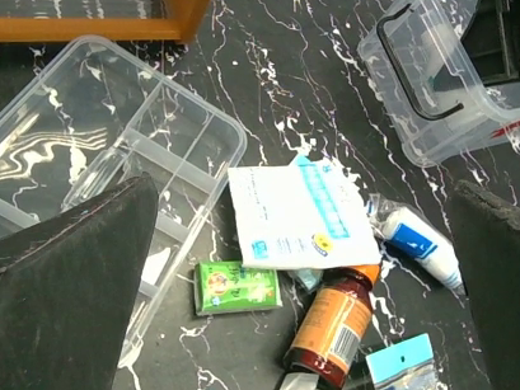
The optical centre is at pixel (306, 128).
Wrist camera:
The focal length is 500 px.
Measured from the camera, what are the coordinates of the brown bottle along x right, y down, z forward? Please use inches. 0.9, 5.2, 13.8
